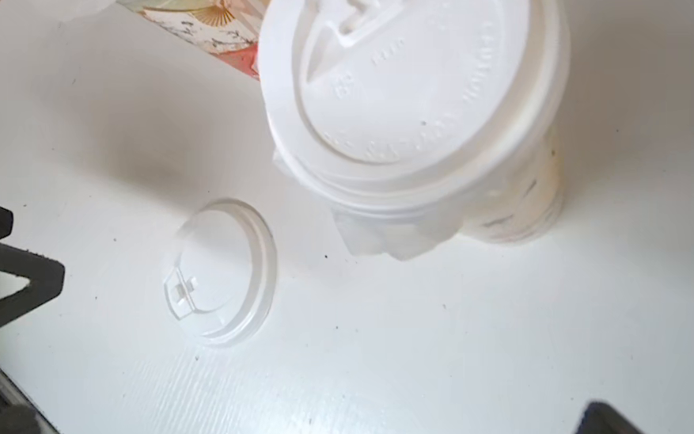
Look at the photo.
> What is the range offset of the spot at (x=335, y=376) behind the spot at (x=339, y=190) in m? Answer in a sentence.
The spot at (x=335, y=376) sits 0.179 m further back.
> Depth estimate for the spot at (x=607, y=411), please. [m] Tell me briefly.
Somewhere near 0.103 m.
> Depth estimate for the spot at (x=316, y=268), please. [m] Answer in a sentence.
That's 0.345 m.
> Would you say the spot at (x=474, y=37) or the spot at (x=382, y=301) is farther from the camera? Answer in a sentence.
The spot at (x=382, y=301) is farther.
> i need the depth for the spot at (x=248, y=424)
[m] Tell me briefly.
Roughly 0.347 m.
